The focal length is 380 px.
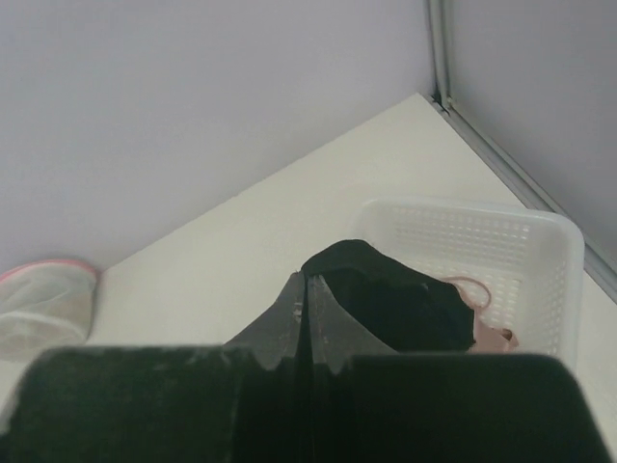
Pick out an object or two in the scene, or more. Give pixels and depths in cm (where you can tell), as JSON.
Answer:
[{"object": "basket", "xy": [540, 241], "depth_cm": 42.2}, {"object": "black garment", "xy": [405, 308]}]

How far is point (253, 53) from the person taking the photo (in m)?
0.557

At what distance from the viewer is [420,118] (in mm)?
679

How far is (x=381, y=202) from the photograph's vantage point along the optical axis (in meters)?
0.491

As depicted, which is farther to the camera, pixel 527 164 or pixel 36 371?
pixel 527 164

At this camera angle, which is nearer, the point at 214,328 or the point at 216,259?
the point at 214,328

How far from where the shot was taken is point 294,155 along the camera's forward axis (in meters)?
0.735

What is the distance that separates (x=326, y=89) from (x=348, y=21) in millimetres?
111

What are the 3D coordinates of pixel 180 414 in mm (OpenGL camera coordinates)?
(-10, -14, -30)

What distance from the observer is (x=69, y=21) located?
44.8cm

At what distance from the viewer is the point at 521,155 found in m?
0.595

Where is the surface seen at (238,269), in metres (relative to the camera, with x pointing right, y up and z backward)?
(-0.126, -0.058, -0.667)

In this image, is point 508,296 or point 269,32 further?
point 269,32

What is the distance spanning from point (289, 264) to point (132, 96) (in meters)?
0.347

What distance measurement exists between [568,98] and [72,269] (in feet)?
2.704

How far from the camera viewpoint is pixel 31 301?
641 millimetres

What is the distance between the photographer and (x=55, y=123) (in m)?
0.532

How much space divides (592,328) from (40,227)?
84.4 centimetres
